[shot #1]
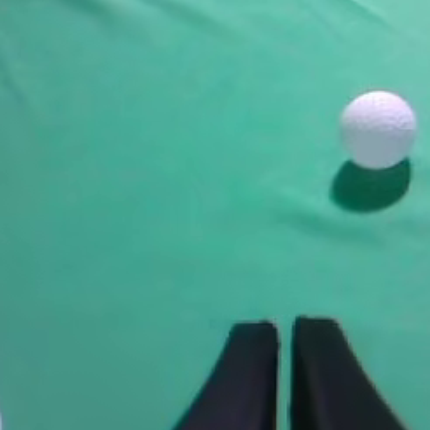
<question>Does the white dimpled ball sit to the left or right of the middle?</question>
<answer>right</answer>
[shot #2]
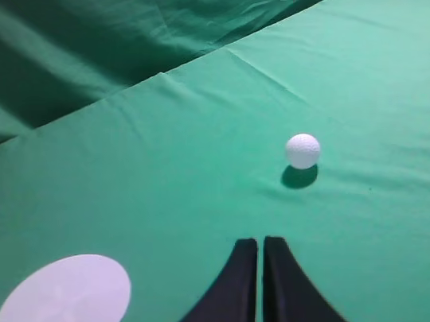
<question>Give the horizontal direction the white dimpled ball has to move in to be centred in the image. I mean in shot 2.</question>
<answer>left</answer>
